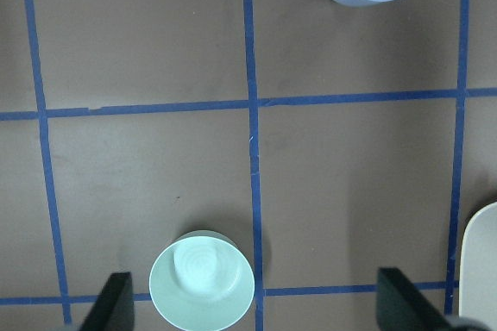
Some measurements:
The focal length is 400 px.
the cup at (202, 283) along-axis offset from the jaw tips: 32.3 centimeters
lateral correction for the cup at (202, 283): 3.9 centimeters to the left
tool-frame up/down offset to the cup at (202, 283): 15.7 centimeters down
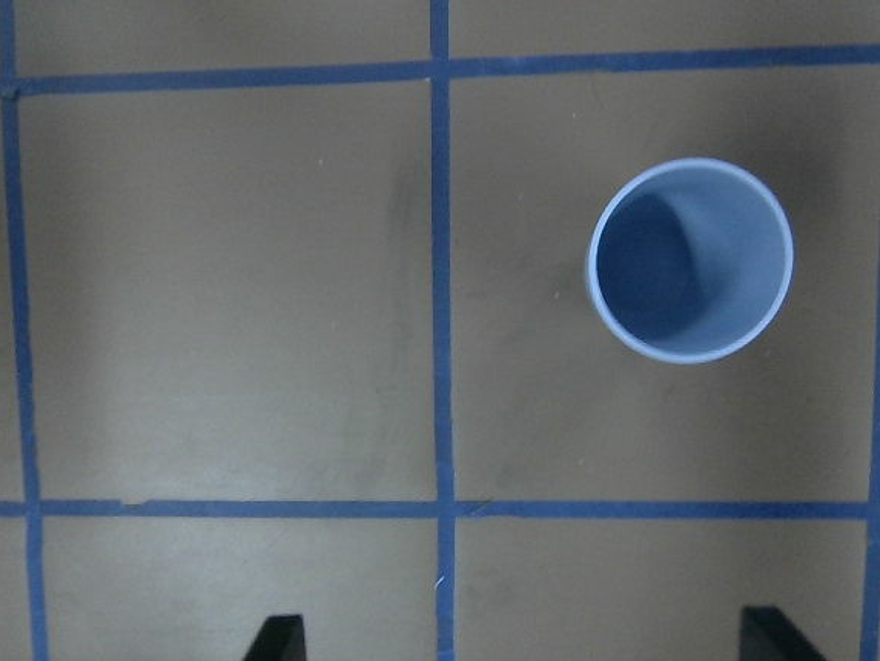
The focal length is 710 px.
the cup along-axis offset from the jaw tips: 22.7 centimeters
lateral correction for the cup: 10.6 centimeters to the right
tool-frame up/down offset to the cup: 9.1 centimeters up
